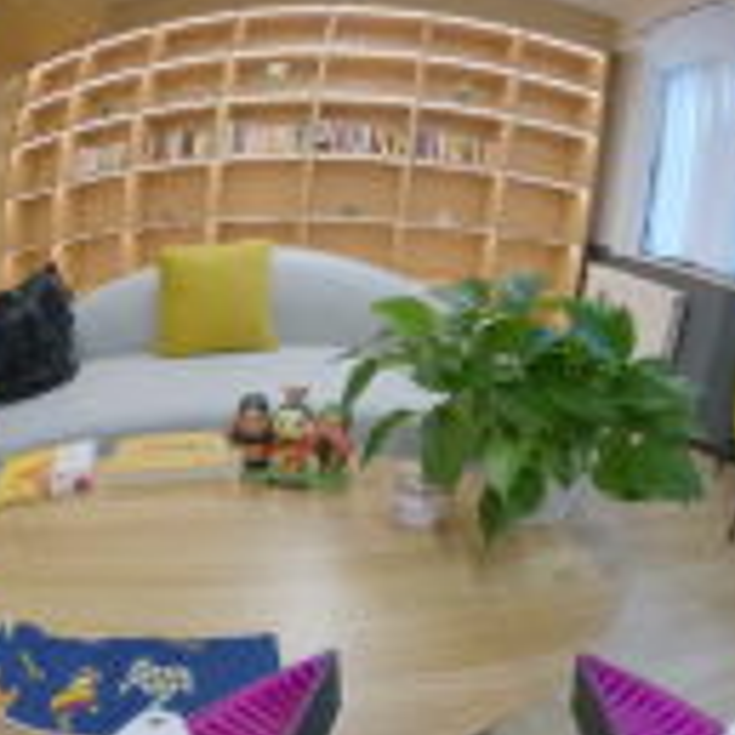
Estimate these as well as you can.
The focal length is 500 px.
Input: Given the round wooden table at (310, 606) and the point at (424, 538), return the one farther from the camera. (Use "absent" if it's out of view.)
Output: the point at (424, 538)
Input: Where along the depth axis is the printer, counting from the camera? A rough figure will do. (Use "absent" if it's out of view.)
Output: absent
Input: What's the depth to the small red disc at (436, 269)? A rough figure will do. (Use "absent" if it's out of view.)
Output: absent
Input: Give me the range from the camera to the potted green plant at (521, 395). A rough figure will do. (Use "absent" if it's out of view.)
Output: 0.5 m
